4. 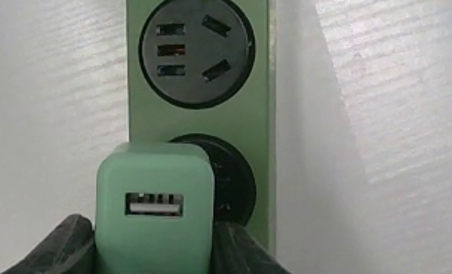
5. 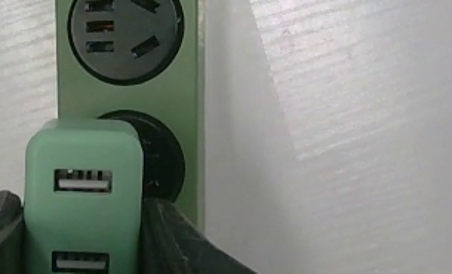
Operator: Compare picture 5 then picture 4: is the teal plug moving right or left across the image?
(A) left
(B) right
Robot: B
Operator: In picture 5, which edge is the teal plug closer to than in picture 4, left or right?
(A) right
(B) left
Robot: B
